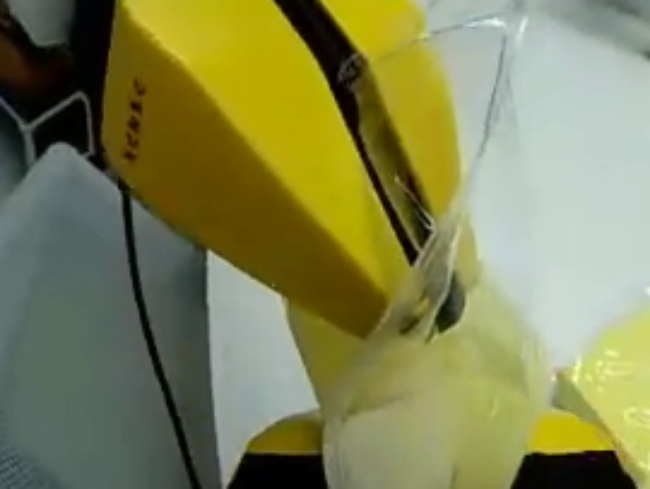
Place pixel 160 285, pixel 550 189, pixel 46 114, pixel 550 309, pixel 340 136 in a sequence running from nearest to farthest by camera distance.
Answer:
pixel 340 136
pixel 550 309
pixel 550 189
pixel 160 285
pixel 46 114

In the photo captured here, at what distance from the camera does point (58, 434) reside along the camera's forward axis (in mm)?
286

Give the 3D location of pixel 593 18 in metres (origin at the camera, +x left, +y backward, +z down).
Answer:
(-0.377, -0.602, -0.324)

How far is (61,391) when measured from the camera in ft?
1.003

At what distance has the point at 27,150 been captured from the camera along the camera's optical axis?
68.24 inches

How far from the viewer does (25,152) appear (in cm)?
176.8

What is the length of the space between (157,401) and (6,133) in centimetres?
187.6

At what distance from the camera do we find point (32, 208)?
0.345 m

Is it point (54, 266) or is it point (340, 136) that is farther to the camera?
point (54, 266)

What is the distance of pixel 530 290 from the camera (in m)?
0.327

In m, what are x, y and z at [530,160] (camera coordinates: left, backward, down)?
(-0.183, -0.424, -0.074)

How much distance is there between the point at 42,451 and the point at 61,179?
0.697 ft

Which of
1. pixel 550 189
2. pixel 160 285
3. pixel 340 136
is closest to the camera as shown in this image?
pixel 340 136

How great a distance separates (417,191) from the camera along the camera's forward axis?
0.193ft

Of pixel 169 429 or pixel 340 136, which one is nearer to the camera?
pixel 340 136

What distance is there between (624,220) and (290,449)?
0.346m

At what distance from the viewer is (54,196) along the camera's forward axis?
0.366 m

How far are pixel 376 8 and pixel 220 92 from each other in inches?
1.42

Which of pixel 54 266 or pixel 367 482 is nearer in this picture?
pixel 367 482

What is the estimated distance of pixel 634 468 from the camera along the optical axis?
186mm

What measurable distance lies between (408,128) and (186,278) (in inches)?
16.46

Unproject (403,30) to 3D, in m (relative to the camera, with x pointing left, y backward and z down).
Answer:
(-0.011, -0.072, -0.033)

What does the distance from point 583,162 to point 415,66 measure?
1.311 ft
